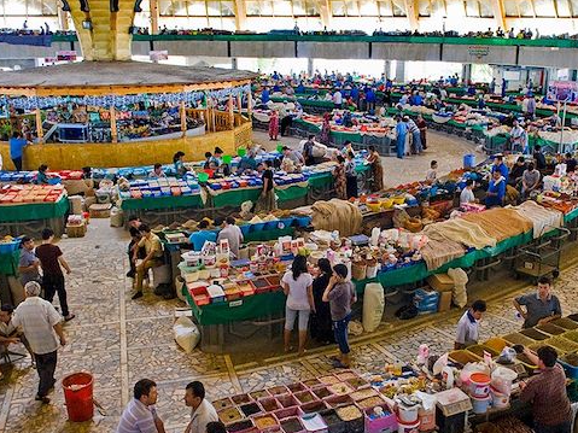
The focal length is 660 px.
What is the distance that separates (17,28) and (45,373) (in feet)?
143

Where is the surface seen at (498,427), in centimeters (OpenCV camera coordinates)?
(225, 227, 687)

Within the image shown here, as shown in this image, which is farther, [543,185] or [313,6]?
[313,6]

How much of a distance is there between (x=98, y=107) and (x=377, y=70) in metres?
28.6

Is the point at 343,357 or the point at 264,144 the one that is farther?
the point at 264,144

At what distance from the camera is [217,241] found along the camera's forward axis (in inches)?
473

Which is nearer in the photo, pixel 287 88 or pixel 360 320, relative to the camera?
pixel 360 320

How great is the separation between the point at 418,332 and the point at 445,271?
1484mm

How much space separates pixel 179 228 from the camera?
13.3 metres

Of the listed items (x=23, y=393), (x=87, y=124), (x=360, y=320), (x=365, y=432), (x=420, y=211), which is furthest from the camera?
(x=87, y=124)

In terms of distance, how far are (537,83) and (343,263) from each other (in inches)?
1330

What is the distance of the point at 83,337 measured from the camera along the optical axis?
10.5 m

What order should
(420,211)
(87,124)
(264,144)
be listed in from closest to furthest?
(420,211) → (87,124) → (264,144)

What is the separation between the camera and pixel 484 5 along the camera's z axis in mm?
42729

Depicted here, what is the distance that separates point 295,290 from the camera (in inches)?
376

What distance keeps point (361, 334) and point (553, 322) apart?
303 cm

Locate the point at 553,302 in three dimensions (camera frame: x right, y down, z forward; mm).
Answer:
(3622, 1173, 8783)

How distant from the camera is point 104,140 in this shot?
936 inches

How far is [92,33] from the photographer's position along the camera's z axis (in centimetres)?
2753

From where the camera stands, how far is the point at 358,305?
10.7m

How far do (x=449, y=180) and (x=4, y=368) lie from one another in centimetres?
1175

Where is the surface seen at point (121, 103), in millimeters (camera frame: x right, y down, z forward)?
(-5675, -3843, 23000)

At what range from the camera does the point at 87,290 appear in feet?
40.7
